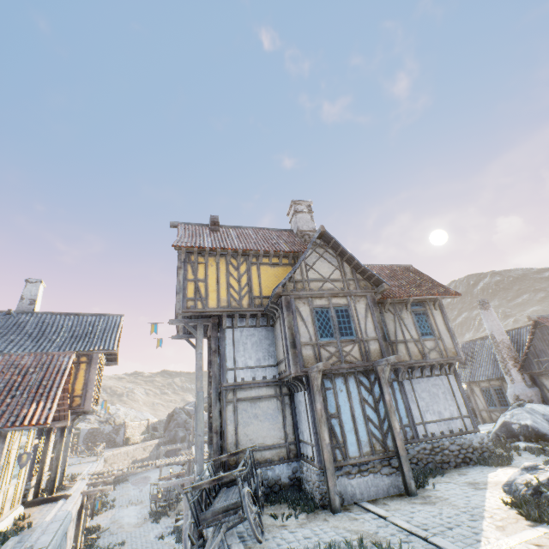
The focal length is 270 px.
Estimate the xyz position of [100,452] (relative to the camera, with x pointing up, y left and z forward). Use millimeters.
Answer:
(-17893, 17462, 27594)

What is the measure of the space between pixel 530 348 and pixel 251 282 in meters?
17.4

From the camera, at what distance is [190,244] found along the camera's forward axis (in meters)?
12.8

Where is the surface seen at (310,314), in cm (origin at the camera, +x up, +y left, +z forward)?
(-160, -147, 1103)

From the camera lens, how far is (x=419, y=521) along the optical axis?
6.99 metres

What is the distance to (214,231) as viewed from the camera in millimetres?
15367

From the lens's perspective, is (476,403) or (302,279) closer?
(302,279)

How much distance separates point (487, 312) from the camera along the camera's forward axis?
61.6ft

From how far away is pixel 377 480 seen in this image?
903 cm

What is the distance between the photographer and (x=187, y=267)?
12.4 metres

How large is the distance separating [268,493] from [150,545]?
11.4 metres

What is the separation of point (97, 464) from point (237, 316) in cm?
2257

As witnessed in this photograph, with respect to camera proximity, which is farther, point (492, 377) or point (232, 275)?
point (492, 377)

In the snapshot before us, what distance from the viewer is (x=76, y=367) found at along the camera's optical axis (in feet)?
51.0

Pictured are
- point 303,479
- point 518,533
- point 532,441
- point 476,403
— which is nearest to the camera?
point 518,533

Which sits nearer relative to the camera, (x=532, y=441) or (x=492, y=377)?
(x=532, y=441)

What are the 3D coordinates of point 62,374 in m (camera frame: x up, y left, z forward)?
(-4.33, 9.20, 11.89)

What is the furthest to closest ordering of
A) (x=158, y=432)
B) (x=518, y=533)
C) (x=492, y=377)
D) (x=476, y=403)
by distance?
1. (x=158, y=432)
2. (x=476, y=403)
3. (x=492, y=377)
4. (x=518, y=533)

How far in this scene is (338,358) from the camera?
1044 centimetres

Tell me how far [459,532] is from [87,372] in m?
17.6

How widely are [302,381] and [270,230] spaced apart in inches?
381

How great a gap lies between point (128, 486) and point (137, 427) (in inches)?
594

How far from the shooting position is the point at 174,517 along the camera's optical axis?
63.1 ft
